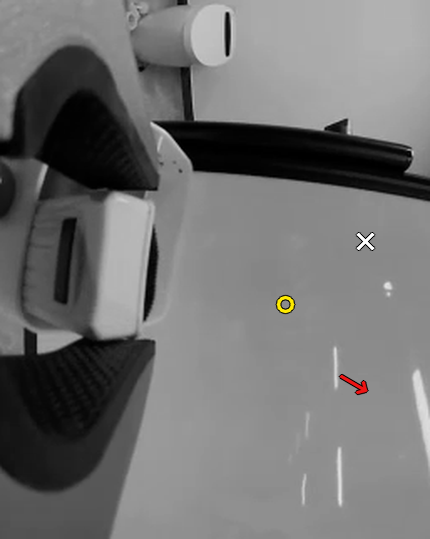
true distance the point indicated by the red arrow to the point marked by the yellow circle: 8.7 cm.
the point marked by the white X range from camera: 15.2 cm.
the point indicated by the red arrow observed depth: 14.7 cm.
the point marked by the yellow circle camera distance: 16.5 cm.
